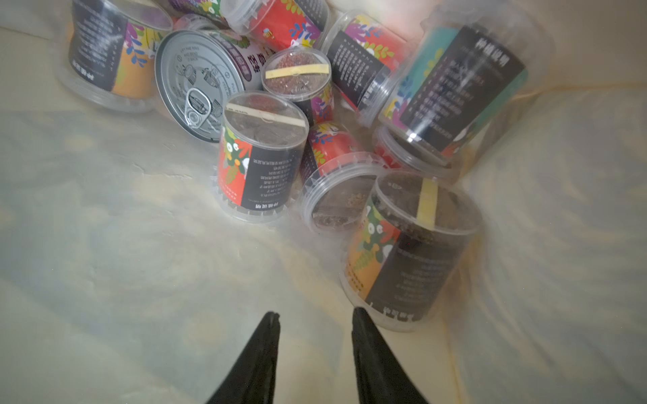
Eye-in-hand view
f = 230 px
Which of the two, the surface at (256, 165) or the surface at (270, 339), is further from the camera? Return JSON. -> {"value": "surface at (256, 165)"}
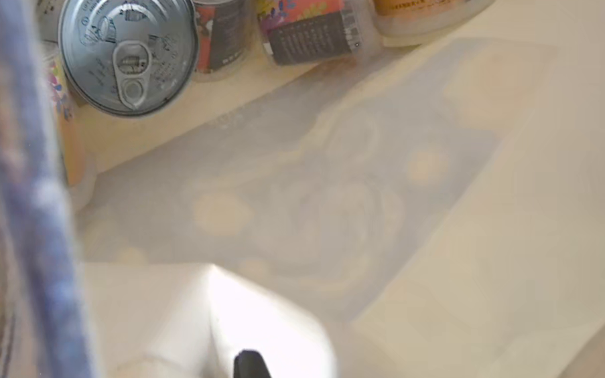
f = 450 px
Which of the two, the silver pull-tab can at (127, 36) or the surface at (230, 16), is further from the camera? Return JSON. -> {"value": "surface at (230, 16)"}
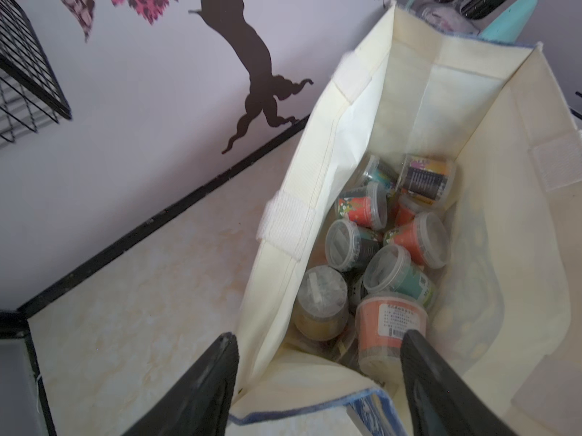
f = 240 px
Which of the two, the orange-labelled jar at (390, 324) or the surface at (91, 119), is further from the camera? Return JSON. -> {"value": "surface at (91, 119)"}
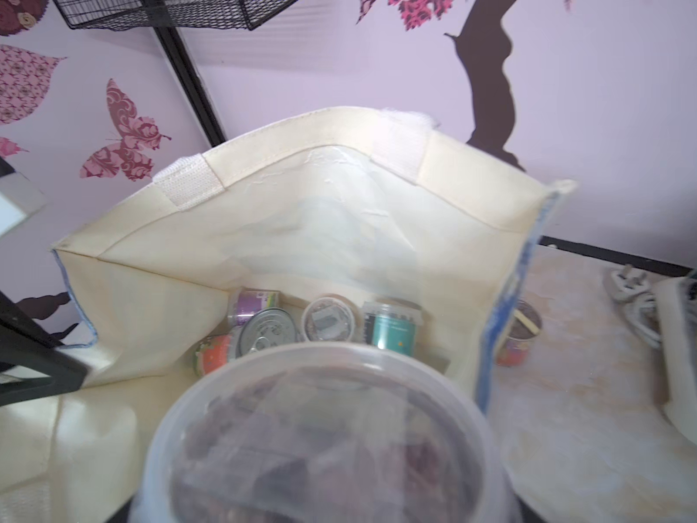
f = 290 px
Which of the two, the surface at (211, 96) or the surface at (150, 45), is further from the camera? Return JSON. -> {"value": "surface at (211, 96)"}
